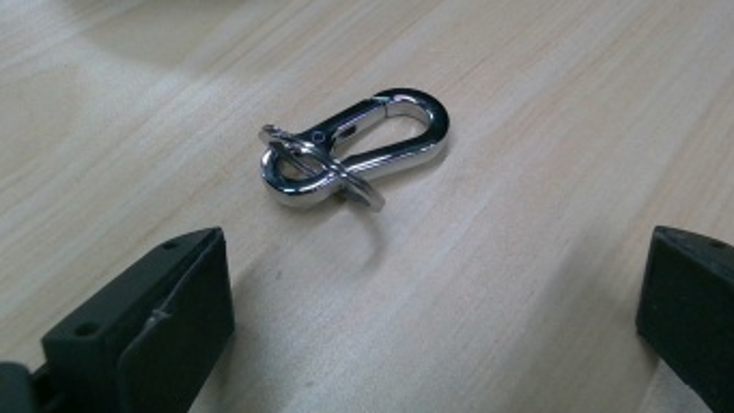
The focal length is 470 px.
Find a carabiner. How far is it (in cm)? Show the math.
Location: (330, 175)
Opposite edges: (268, 184), (446, 132)
Apparent size = sqrt((446 - 268)**2 + (184 - 132)**2) = 185 px
True size ~ 4.5 cm
Depth = focal length * true size / apparent size = 470 * 4.5 / 185 = 11.4 cm
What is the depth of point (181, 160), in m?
0.118
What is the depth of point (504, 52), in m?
0.136
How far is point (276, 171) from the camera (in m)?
0.111
